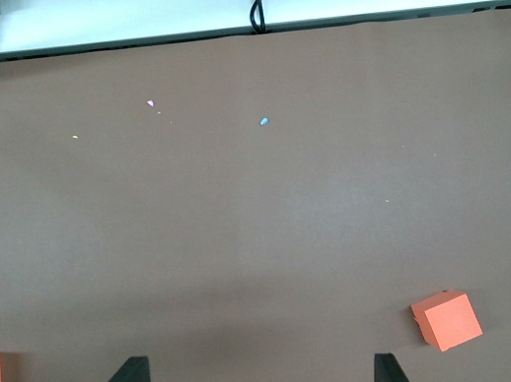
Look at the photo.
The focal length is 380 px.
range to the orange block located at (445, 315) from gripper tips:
41.3 cm.
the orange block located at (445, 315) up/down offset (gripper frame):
10.6 cm down.
